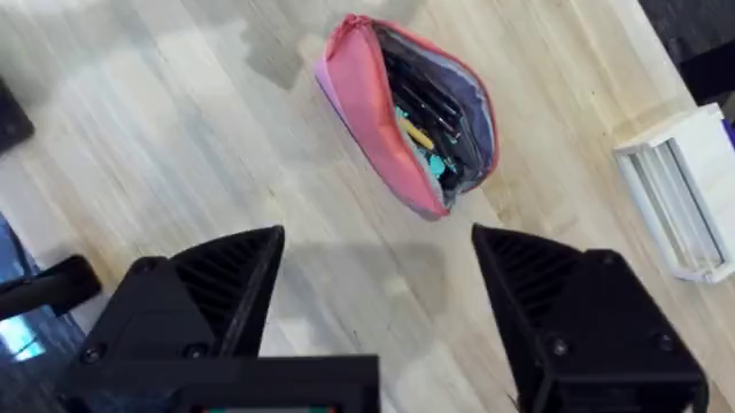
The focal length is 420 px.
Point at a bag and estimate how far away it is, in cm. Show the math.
Pixel: (407, 95)
Edge pixels: (337, 29), (480, 182)
Size in the image = √((480 - 337)² + (182 - 29)²) = 209 px
Real size ≈ 21.7 cm
Distance = focal length × real size / size in the image = 420 × 21.7 / 209 = 43.6 cm
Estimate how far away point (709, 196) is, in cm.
48.8
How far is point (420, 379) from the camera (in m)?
0.489
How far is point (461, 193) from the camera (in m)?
0.475
